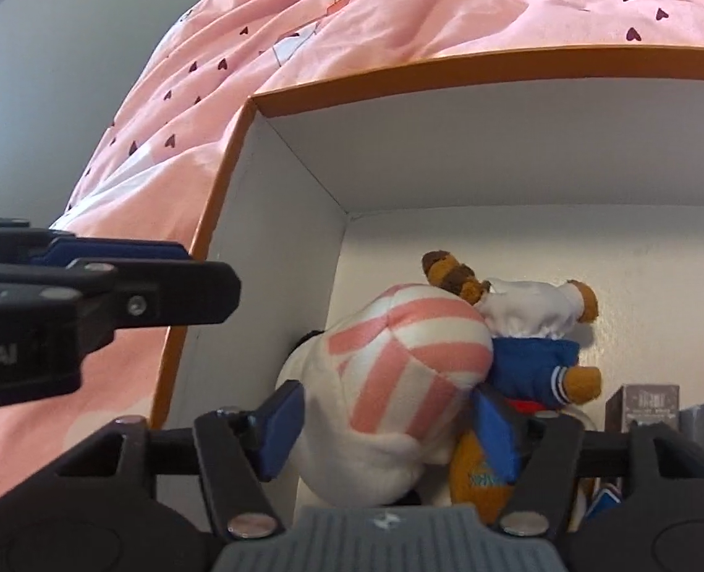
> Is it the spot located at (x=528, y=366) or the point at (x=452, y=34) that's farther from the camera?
The point at (x=452, y=34)
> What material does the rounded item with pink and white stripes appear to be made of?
Soft plush fabric
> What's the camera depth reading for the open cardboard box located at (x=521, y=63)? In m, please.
Approx. 0.153 m
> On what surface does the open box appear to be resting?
Pink fabric patterned with dark hearts
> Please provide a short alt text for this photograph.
A robotic gripper reaches toward a pink-and-white striped plush toy among other items in an open box.
